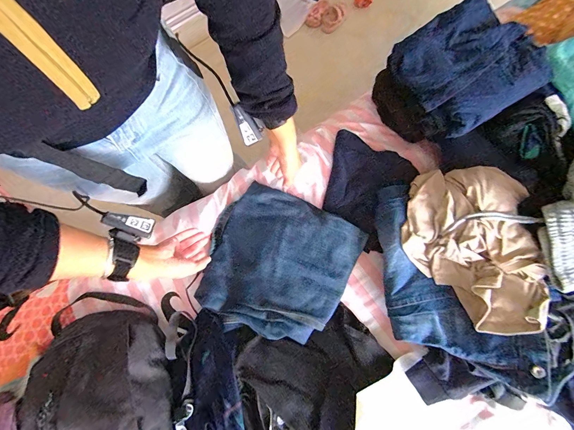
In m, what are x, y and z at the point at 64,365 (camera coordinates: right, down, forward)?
(-0.384, 0.259, 0.487)

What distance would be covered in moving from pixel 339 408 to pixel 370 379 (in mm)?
76

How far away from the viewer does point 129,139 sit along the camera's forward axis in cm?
42.0

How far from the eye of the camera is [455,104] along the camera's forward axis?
50.9 centimetres

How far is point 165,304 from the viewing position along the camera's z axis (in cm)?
61.8

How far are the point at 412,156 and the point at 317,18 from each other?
3.383 ft

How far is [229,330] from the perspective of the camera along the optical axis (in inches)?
21.37

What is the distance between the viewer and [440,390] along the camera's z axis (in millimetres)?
523

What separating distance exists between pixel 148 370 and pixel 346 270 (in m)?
0.424

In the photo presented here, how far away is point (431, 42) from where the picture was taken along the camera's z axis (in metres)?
0.527

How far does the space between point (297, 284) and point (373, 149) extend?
0.355m

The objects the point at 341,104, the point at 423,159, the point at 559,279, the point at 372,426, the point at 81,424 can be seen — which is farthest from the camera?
the point at 341,104

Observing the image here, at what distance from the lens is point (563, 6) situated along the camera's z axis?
22.81 inches

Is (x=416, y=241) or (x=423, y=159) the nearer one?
(x=416, y=241)

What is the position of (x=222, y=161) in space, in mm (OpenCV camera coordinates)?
(-155, -128, 674)

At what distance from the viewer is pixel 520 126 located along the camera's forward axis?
0.528 m

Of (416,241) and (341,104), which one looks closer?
(416,241)

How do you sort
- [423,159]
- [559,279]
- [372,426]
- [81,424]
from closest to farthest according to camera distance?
1. [81,424]
2. [559,279]
3. [372,426]
4. [423,159]

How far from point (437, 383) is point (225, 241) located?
0.498 m

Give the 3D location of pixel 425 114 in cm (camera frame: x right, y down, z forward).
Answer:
(27.2, -19.6, 55.2)

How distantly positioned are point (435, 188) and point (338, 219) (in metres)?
0.196

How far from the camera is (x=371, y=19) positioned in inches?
59.10
